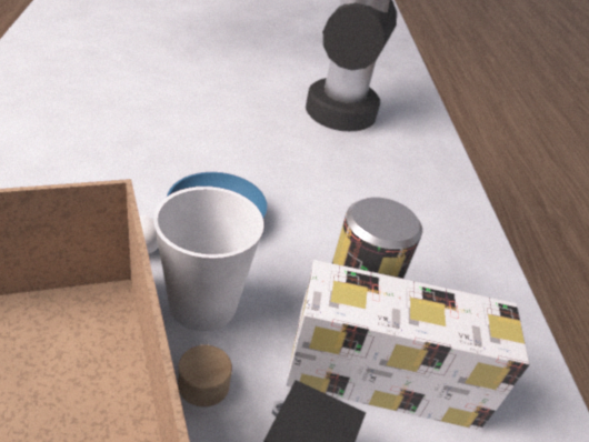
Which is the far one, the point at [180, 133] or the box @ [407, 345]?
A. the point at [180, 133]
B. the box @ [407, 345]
A
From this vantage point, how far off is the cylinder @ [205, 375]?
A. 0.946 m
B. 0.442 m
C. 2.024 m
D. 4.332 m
B
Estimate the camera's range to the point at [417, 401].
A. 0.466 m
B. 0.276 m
A
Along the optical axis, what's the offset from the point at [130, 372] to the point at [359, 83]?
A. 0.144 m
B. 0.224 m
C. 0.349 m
C
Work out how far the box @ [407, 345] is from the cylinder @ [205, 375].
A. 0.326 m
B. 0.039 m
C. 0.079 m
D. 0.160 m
D
